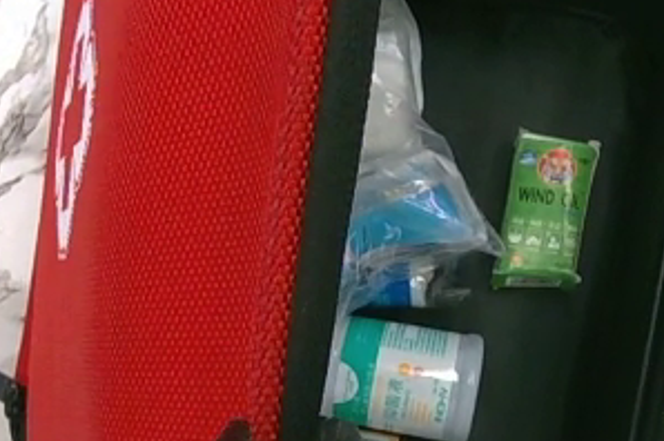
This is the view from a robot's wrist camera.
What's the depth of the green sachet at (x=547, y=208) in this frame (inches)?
From the viewpoint of this photo, the green sachet at (x=547, y=208) is 13.8 inches away.
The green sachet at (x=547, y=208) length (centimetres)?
The physical length of the green sachet at (x=547, y=208) comes to roughly 5.9 centimetres.
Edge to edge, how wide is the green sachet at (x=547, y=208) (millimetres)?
The green sachet at (x=547, y=208) is roughly 32 millimetres across.
